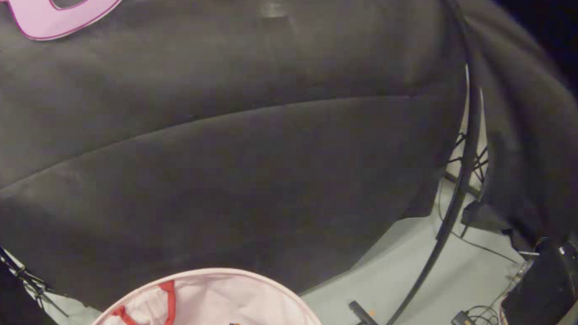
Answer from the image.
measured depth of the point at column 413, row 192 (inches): 35
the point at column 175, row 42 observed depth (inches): 17
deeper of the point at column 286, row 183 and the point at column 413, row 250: point at column 413, row 250
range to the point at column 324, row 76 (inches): 22
